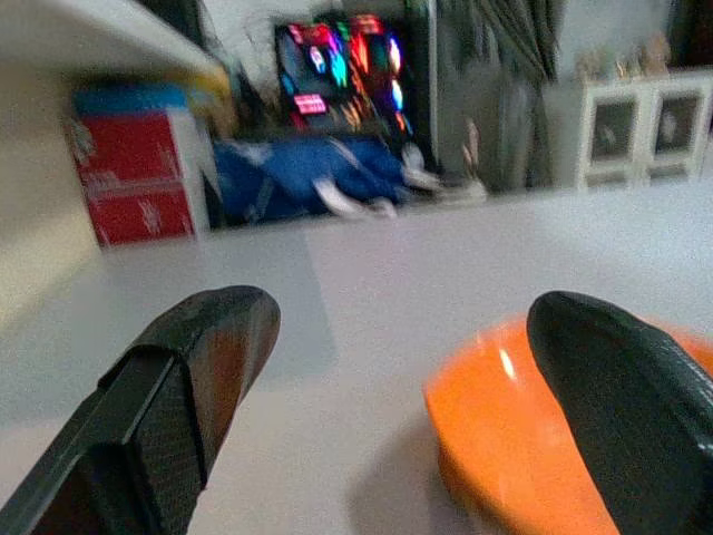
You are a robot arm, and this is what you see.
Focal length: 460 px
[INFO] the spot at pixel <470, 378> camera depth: 25.4 cm
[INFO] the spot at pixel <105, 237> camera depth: 71.6 cm
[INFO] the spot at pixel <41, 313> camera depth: 49.6 cm
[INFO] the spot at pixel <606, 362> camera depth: 7.6 cm
